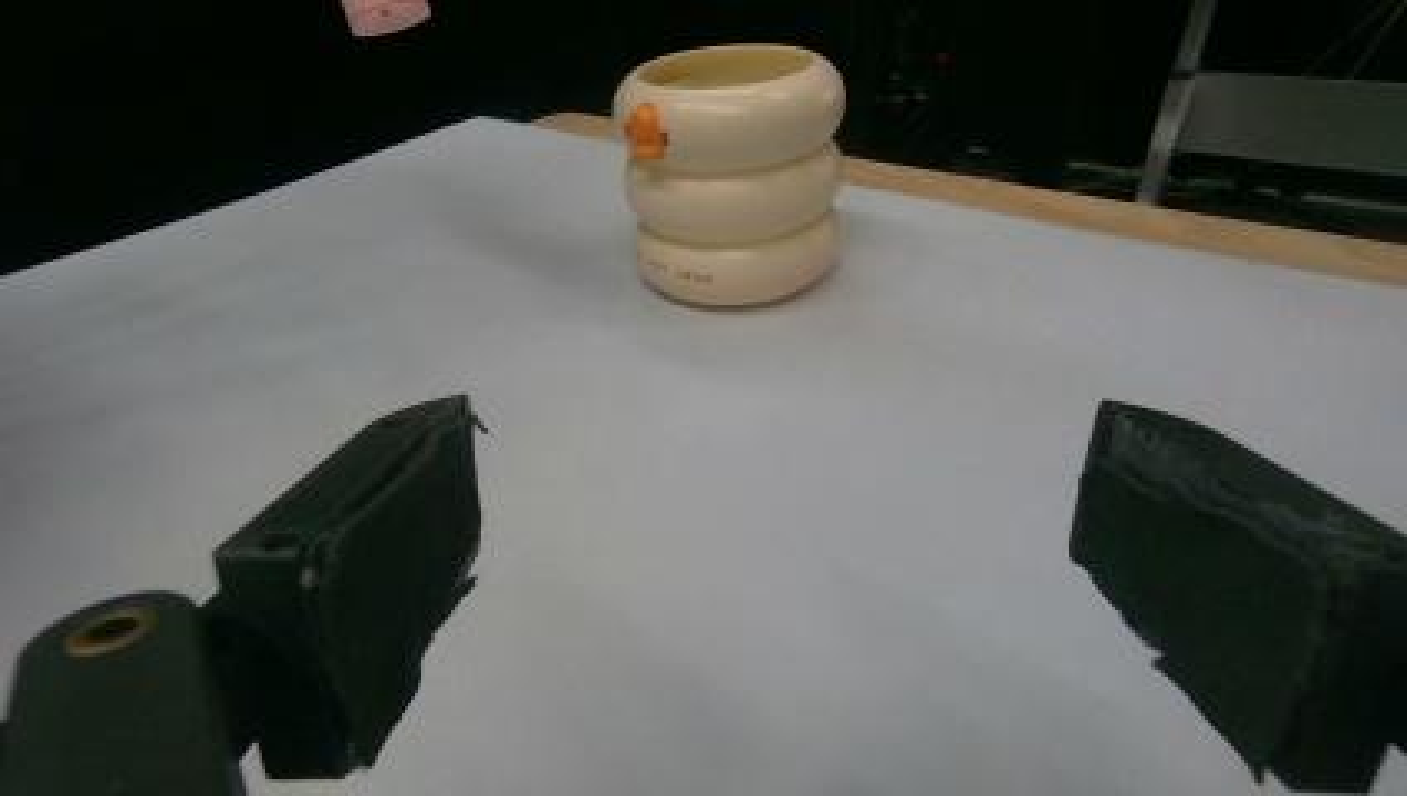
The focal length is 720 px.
Checking: how far is the cup seen at (725, 111) from my camera right now (cm)?
Answer:
Roughly 29 cm
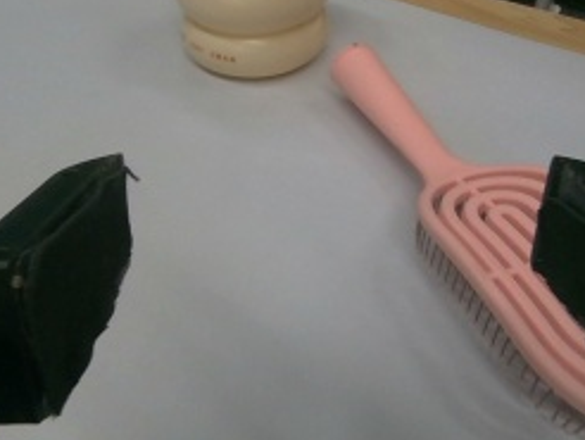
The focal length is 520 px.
Checking: how far is the pink vented hairbrush from my camera right now (cm)?
Answer:
Roughly 22 cm
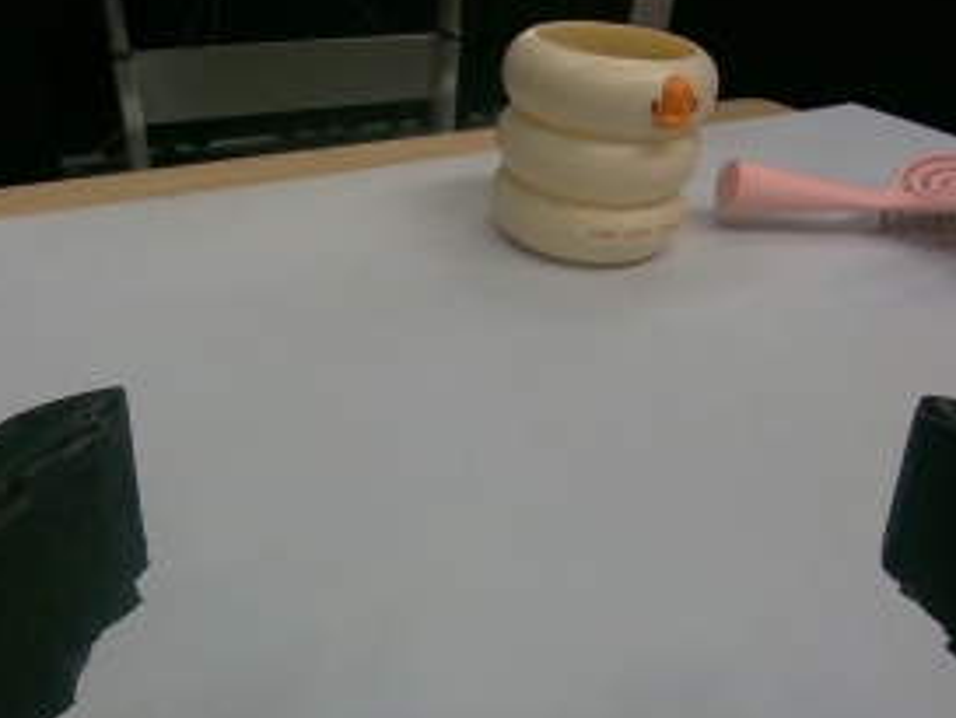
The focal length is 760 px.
Checking: how far is the cup from my camera right now (cm)?
Answer:
Roughly 33 cm
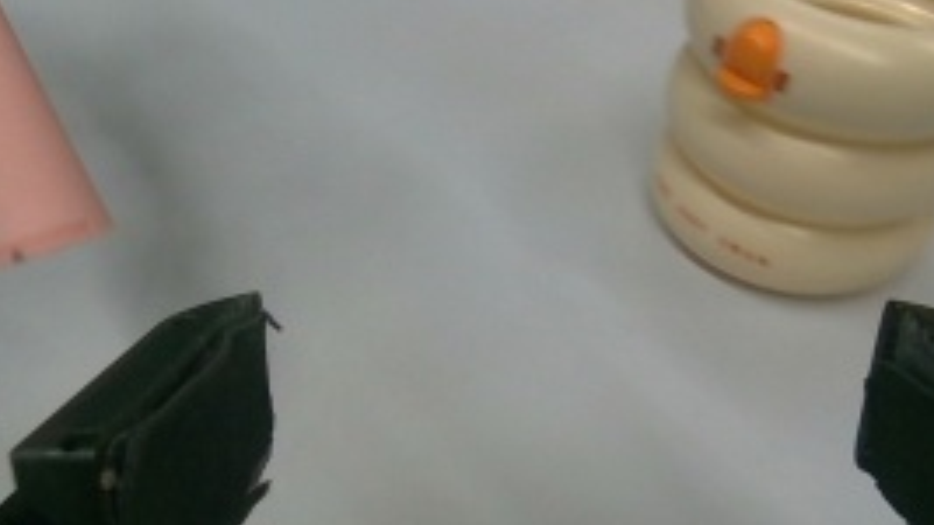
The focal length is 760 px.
Checking: how far is the small orange knob from my camera right now (cm)?
Answer:
Roughly 21 cm
